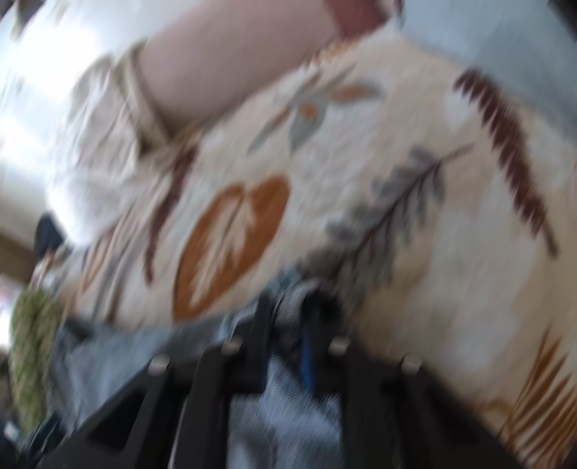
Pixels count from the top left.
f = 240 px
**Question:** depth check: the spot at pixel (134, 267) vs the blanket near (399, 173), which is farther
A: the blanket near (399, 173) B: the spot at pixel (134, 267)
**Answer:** B

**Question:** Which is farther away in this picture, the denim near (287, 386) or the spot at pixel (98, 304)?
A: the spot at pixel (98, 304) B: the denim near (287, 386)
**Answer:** A

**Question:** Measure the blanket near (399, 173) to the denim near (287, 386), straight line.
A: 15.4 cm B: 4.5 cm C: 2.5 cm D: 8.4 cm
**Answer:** A

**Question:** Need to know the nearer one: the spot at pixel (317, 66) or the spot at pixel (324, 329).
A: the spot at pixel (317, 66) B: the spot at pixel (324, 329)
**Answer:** B

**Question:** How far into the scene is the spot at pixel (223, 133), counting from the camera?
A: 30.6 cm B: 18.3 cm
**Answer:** A

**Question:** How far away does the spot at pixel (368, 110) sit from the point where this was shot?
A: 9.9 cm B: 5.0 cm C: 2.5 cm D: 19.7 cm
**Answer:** D

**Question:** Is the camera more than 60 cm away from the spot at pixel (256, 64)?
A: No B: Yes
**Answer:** A

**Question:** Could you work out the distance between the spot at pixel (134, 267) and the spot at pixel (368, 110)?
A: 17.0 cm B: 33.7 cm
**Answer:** B

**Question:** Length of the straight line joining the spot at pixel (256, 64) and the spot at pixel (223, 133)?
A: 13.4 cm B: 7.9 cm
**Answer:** A

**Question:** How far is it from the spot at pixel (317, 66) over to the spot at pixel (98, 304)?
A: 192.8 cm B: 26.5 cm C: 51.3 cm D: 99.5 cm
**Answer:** C

